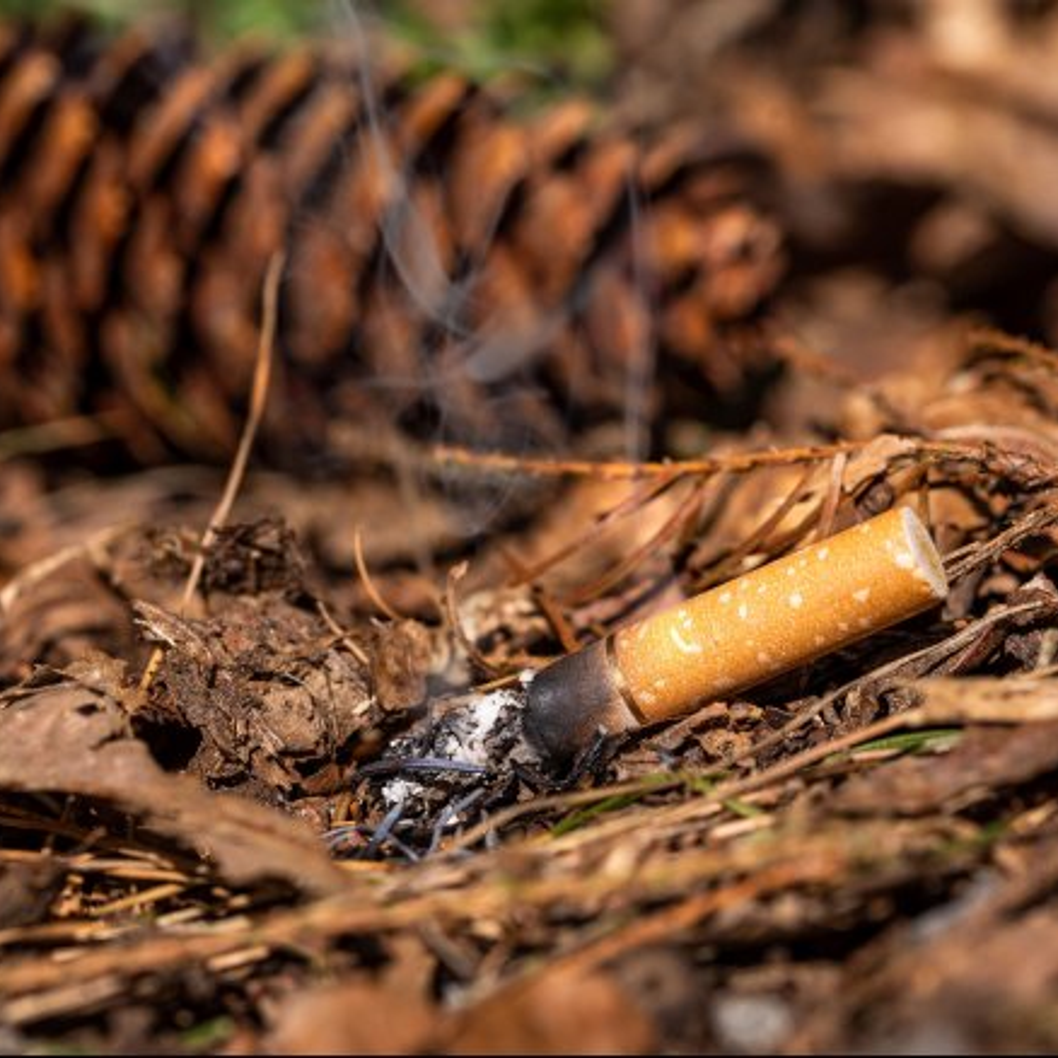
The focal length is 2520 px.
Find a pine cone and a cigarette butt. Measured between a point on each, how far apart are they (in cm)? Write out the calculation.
Pine cone: pixel (155, 242), depth ≈ 23.3 cm
Cigarette butt: pixel (737, 634), depth ≈ 15.4 cm
Offset in the image plane ≈ 5.4 cm
Depth offset = 23.3 - 15.4 = 7.9 cm
Distance = sqrt(offset in the image plane^2 + depth offset^2) = sqrt(5.4^2 + 7.9^2) = 9.6 cm
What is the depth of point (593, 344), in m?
0.226
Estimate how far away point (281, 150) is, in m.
0.232
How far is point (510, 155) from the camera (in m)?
0.230
